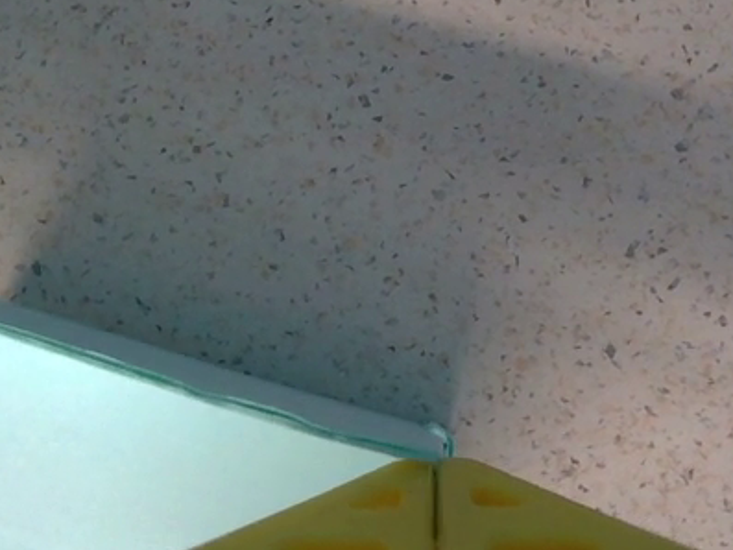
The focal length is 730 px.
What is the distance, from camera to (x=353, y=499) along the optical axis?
8.1 centimetres

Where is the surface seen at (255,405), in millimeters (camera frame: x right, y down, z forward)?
(-17, 20, 117)

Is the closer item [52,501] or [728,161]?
[52,501]

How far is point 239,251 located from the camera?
240mm

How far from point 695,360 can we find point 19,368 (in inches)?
7.07

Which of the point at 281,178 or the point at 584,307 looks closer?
the point at 584,307

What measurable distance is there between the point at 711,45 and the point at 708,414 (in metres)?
0.12

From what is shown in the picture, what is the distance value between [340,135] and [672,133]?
0.11 meters

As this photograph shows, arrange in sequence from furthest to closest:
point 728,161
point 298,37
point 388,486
point 298,37 → point 728,161 → point 388,486

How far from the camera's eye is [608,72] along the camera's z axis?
0.22 metres

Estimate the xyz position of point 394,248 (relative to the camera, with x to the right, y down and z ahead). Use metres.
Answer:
(0.009, -0.009, 0.231)

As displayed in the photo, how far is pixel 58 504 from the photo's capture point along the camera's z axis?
5.03 inches

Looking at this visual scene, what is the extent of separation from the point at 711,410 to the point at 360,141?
5.39 inches

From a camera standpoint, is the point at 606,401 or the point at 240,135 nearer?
the point at 606,401

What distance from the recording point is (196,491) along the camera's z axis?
0.400ft

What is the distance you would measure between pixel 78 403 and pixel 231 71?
0.15 meters

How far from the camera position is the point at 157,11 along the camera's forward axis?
0.25 metres

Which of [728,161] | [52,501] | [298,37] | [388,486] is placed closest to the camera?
[388,486]

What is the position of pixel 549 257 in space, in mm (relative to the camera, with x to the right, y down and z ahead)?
(57, -6, 222)

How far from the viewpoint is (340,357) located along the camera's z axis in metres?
0.23

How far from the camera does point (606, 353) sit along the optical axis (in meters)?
0.22

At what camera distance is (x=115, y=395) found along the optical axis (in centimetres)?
12.1

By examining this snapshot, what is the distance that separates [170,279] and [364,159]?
0.245 feet
